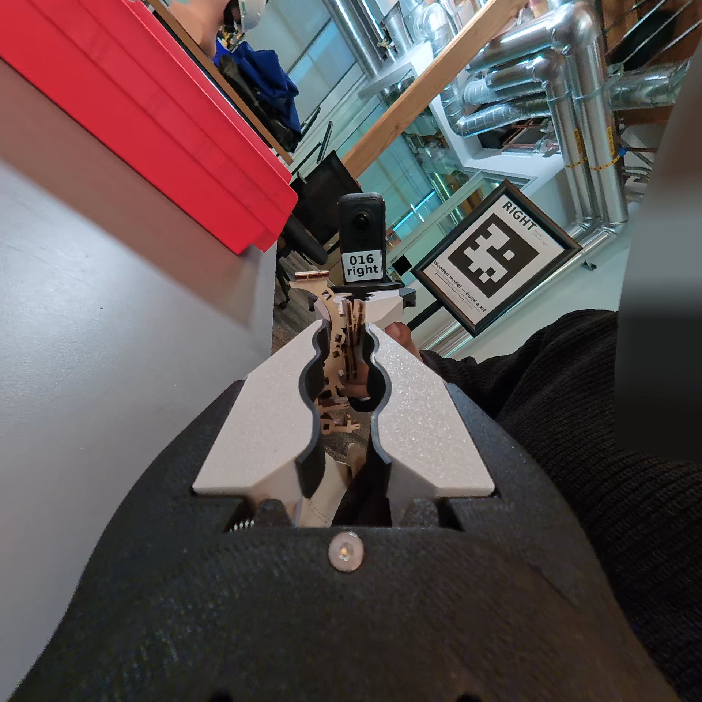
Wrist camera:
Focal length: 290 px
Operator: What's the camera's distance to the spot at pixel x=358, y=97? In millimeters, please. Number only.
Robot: 4971
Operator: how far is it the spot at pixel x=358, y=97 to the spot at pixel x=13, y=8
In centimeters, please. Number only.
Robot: 623.4
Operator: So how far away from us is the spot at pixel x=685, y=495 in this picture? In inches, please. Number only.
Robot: 6.6
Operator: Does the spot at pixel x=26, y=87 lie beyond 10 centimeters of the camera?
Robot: Yes.
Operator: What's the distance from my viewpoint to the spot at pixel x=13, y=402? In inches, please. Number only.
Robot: 4.2
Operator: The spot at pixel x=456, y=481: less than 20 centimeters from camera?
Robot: Yes.
